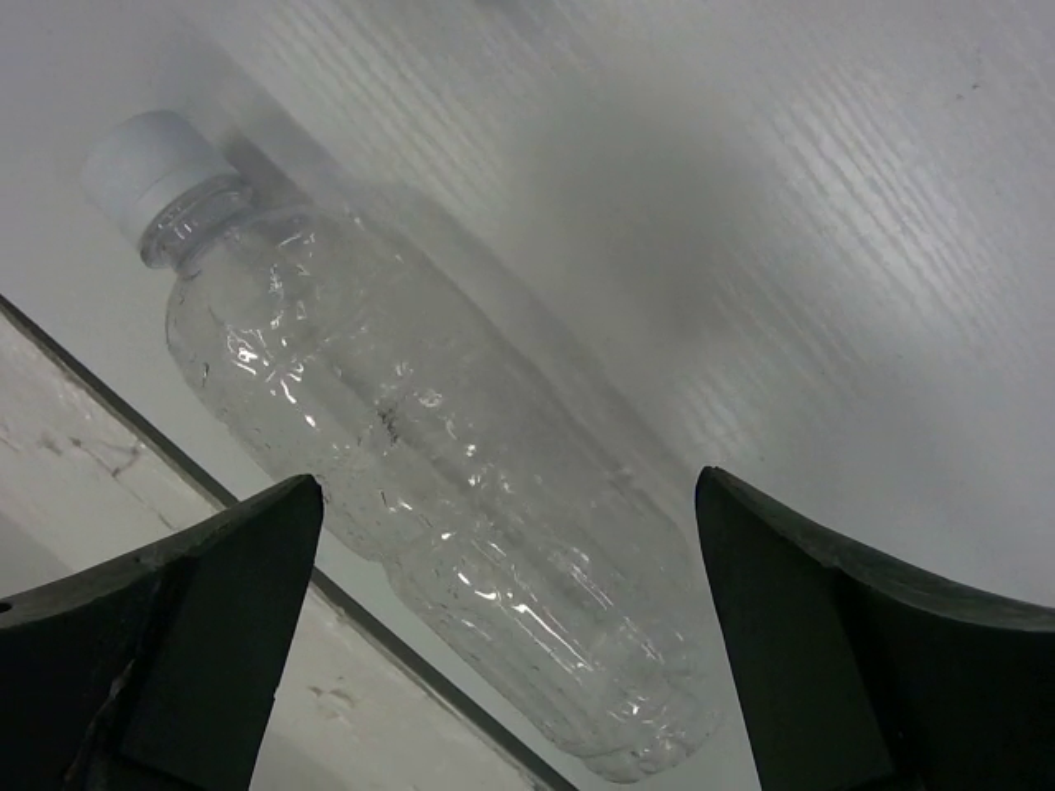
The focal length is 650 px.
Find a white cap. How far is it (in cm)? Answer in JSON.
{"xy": [155, 157], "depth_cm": 14.1}
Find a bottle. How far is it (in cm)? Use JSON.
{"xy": [346, 305], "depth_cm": 17.4}
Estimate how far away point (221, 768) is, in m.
0.101
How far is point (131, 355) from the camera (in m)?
0.207
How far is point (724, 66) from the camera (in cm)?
14.6
